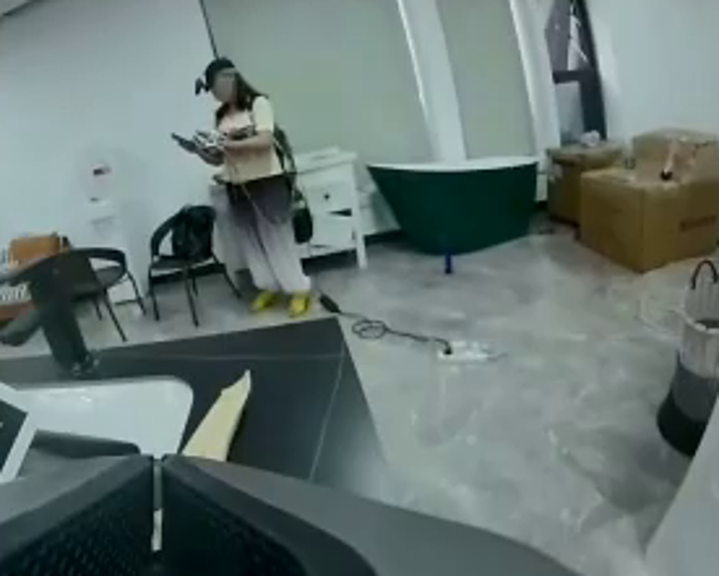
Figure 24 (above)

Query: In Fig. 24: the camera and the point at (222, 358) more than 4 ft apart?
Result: No
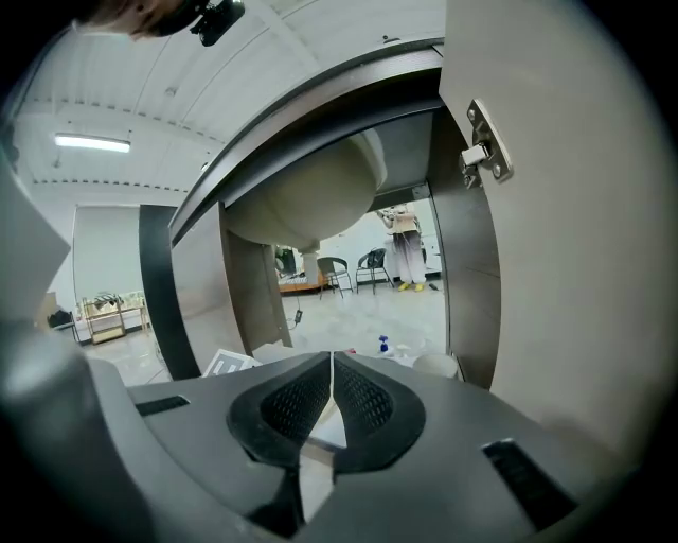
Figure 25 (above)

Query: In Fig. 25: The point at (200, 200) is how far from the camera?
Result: 0.8 ft
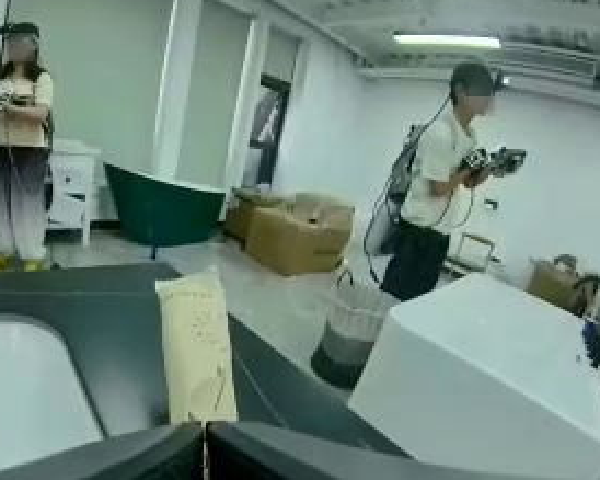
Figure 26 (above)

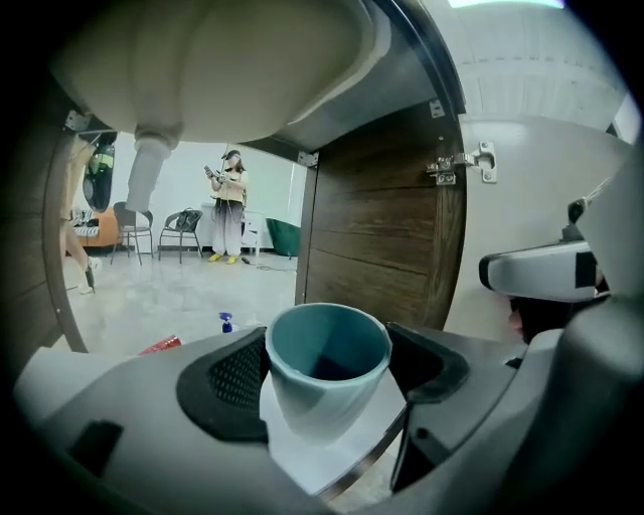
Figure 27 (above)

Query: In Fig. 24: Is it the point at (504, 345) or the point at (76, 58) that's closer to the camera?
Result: The point at (504, 345)
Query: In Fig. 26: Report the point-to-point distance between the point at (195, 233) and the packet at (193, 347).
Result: 9.8 ft
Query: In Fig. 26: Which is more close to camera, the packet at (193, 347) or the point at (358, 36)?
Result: The packet at (193, 347)
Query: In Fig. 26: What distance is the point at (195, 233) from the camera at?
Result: 9.8 ft
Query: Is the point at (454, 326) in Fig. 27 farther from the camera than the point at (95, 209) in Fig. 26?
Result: No
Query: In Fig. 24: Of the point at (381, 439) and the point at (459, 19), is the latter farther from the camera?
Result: Yes
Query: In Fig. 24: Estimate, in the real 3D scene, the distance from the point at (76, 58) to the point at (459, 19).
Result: 10.1 ft
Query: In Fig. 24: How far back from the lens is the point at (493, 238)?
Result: 9.6 ft
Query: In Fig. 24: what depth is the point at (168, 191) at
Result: 9.2 ft
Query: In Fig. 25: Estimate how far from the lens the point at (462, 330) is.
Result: 1.0 ft
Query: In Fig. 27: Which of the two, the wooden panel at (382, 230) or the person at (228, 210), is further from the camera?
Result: The person
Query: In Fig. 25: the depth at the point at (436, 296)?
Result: 5.2 ft
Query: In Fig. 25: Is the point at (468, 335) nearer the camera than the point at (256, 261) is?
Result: Yes
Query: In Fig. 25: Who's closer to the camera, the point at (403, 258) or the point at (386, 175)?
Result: The point at (386, 175)
